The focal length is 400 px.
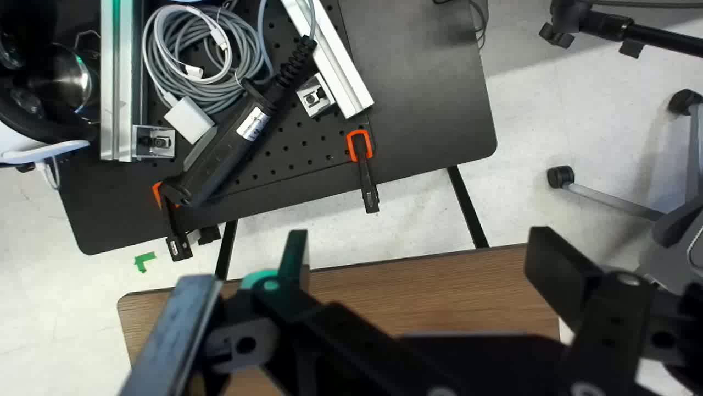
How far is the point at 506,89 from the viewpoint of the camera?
1.186m

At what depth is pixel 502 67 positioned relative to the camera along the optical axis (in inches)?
46.28

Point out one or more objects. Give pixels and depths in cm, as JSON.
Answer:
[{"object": "table", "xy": [417, 292], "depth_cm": 57.3}, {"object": "black bench", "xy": [423, 82], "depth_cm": 52.6}]

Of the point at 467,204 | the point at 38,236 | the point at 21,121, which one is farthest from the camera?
the point at 38,236

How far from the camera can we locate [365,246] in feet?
4.220

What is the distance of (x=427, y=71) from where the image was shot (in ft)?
1.717

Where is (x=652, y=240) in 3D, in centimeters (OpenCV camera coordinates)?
(63.7, 8.7, 85.7)

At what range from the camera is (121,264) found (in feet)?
4.315

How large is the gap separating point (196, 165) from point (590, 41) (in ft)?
3.790

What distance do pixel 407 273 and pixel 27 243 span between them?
4.440ft

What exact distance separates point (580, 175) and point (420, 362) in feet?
4.391

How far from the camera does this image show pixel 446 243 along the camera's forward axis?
1274 mm

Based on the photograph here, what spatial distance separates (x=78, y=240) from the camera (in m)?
0.570

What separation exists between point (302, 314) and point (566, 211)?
133.3 cm

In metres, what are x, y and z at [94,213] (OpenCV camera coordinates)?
(-0.360, 0.019, 0.564)

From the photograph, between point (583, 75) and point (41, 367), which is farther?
point (41, 367)

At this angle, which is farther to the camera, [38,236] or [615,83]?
[38,236]

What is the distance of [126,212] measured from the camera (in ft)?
1.847
